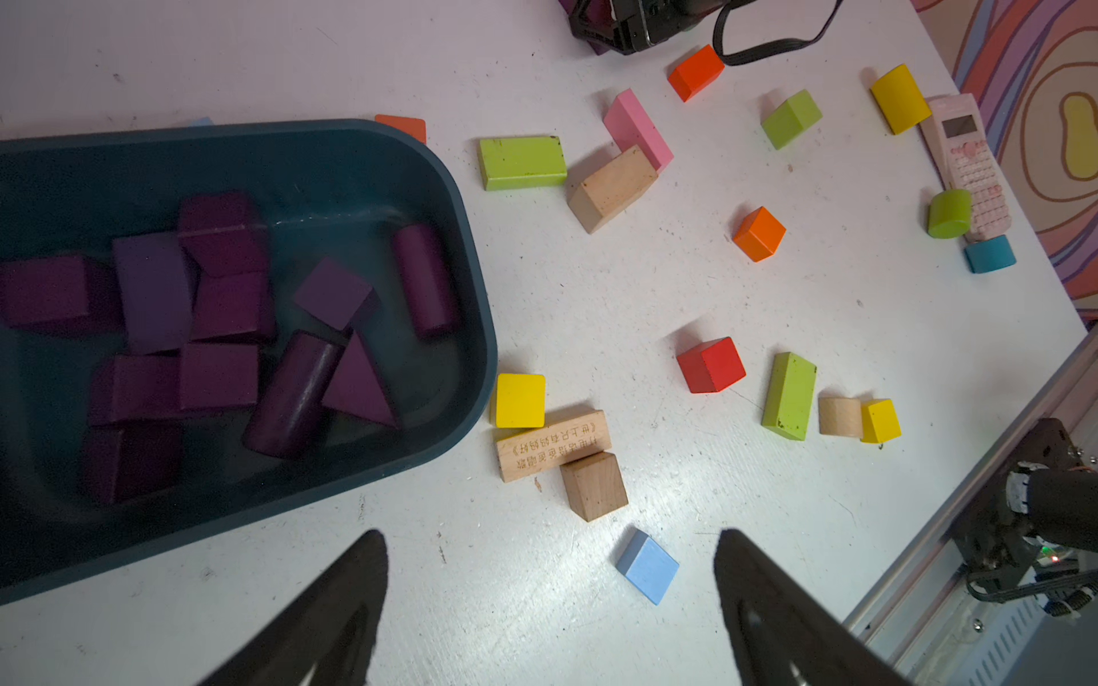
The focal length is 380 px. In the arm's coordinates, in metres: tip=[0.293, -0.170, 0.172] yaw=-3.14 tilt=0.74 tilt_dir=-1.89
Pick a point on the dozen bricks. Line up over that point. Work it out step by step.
Dozen bricks: pixel (226, 308)
Spot straight below the gripper: (481, 478)
Error right in the picture ≈ -0.138 m
Error up in the picture ≈ 0.086 m
Picture right, in the arm's axes = (cos(yaw), sin(yaw)) = (cos(-3.14), sin(-3.14)) = (-1.000, -0.002)
Picture up, in the arm's axes = (-sin(yaw), cos(yaw)) = (0.002, -1.000)
Move = error right × picture right + error up × picture up = -0.138 × (-1.000, -0.002) + 0.086 × (0.002, -1.000) = (0.138, -0.086) m
Goal = tip + move = (0.293, -0.170) + (0.138, -0.086) = (0.431, -0.256) m
Length of the move = √(0.138² + (-0.086)²) = 0.163 m
Lined up to begin with (within 0.02 m)? 0.163 ≥ 0.02, so no
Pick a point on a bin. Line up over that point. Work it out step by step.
Bin: pixel (469, 267)
Spot straight below the gripper: (481, 478)
Error right in the picture ≈ -0.017 m
Error up in the picture ≈ 0.104 m
Picture right, in the arm's axes = (cos(yaw), sin(yaw)) = (cos(-3.14), sin(-3.14)) = (-1.000, -0.002)
Picture up, in the arm's axes = (-sin(yaw), cos(yaw)) = (0.002, -1.000)
Move = error right × picture right + error up × picture up = -0.017 × (-1.000, -0.002) + 0.104 × (0.002, -1.000) = (0.017, -0.104) m
Goal = tip + move = (0.293, -0.170) + (0.017, -0.104) = (0.310, -0.274) m
Length of the move = √(0.017² + (-0.104)²) = 0.105 m
Lined up to begin with (within 0.02 m)? 0.105 ≥ 0.02, so no
